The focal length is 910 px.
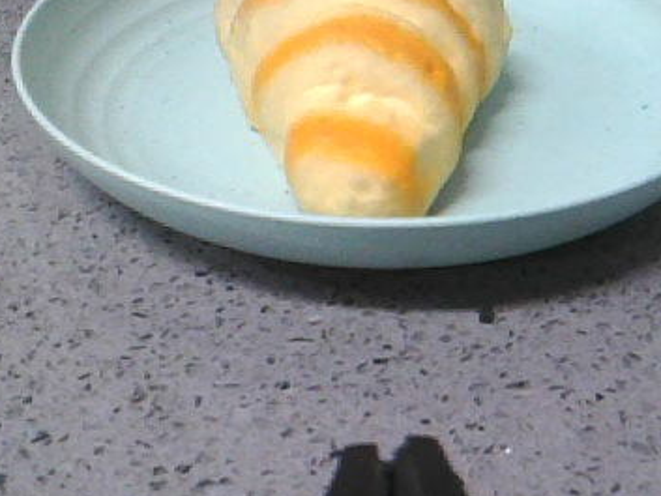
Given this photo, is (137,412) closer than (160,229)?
Yes

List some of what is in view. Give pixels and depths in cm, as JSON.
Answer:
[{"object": "bread", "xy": [356, 55], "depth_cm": 22.3}, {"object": "pale green plate", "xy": [616, 73], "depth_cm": 28.2}]

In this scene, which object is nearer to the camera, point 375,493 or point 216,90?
point 375,493

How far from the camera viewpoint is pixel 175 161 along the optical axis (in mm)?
250

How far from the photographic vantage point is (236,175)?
245 millimetres

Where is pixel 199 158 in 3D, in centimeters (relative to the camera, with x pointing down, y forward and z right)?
(-2.4, 25.2, -3.5)

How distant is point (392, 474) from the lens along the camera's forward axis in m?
0.10

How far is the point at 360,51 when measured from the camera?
223 millimetres

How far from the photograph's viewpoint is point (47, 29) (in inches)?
10.64

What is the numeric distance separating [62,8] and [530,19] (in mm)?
151

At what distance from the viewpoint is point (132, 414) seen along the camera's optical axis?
181mm

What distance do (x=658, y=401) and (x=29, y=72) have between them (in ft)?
0.57

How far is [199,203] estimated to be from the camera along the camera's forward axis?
0.19 m

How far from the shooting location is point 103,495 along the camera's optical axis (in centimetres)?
16.7

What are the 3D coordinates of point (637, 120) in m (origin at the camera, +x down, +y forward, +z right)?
(-0.037, 0.260, 0.089)

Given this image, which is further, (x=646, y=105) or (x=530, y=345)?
(x=646, y=105)

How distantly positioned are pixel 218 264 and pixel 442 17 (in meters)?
0.09

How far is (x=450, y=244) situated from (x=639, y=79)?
0.405 ft
